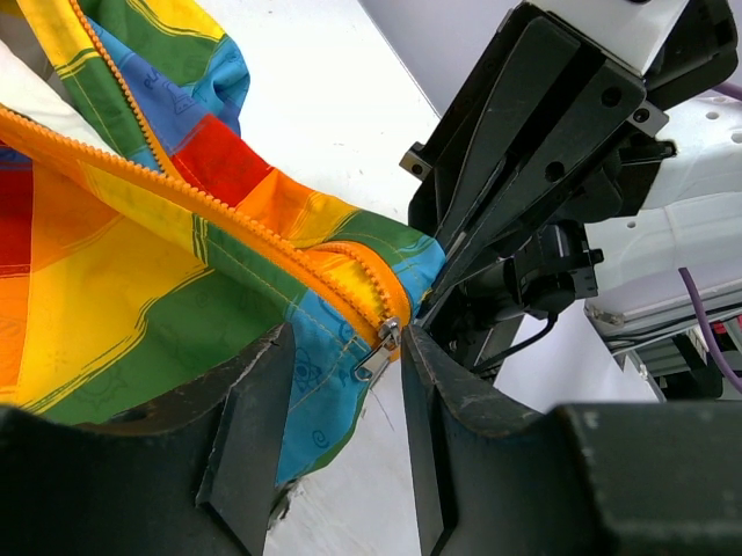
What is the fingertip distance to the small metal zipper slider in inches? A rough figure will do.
1
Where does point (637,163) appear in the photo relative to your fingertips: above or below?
above
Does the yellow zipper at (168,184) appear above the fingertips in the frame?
yes
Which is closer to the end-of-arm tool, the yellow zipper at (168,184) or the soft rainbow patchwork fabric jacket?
soft rainbow patchwork fabric jacket
